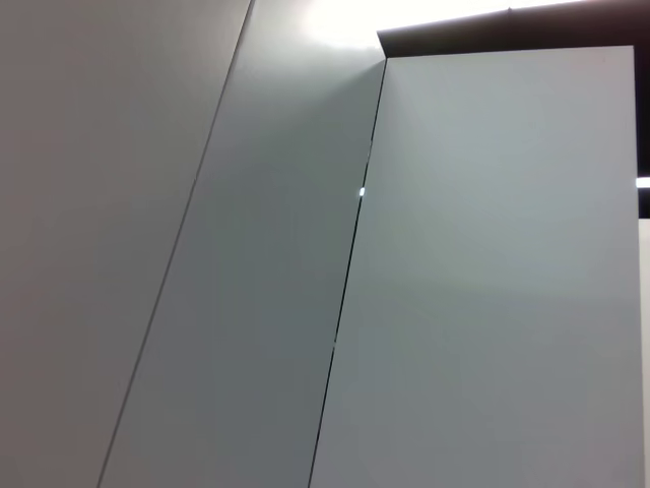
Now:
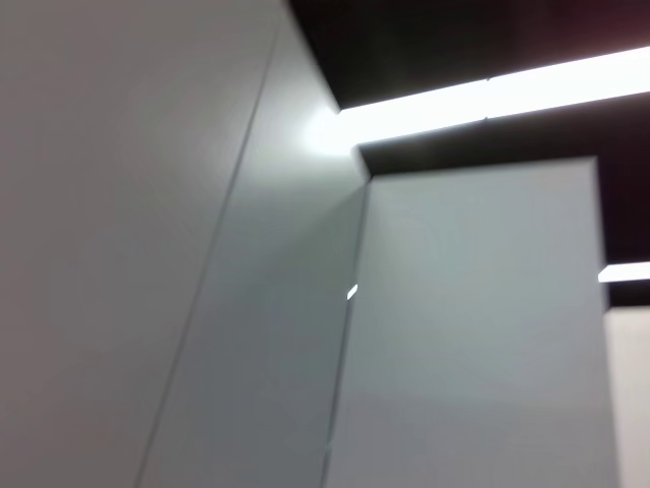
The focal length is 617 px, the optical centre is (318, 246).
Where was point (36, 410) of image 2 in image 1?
[13, 277]
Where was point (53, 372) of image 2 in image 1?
[33, 236]
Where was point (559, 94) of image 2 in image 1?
out of view
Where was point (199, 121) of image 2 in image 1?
out of view
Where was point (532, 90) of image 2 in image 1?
out of view
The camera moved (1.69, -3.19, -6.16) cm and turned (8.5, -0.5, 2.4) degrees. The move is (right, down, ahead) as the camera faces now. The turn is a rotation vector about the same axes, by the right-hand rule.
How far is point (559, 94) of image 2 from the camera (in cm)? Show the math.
Match in image 1: out of view, so can't triangulate
Depth ≈ 177.8 cm
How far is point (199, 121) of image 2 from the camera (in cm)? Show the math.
Match in image 1: out of view, so can't triangulate
Depth ≈ 63.9 cm
